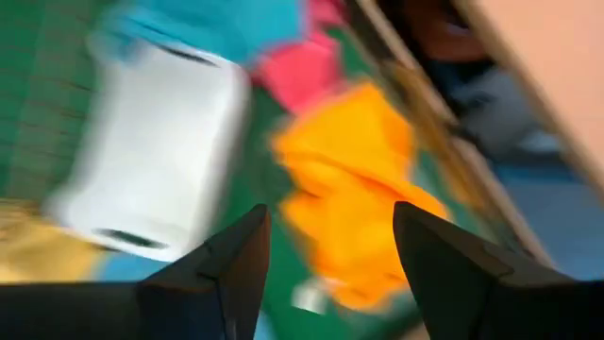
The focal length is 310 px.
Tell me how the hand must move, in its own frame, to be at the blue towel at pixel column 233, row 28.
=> left 7.7 cm, up 8.1 cm, forward 23.3 cm
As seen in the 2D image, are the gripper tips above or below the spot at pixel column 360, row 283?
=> above
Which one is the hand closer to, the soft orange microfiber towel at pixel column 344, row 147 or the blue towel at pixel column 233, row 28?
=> soft orange microfiber towel
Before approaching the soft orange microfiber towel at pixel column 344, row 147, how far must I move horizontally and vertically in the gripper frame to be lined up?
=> right 2.8 cm, down 2.0 cm
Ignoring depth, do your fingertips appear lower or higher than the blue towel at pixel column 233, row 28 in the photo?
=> lower
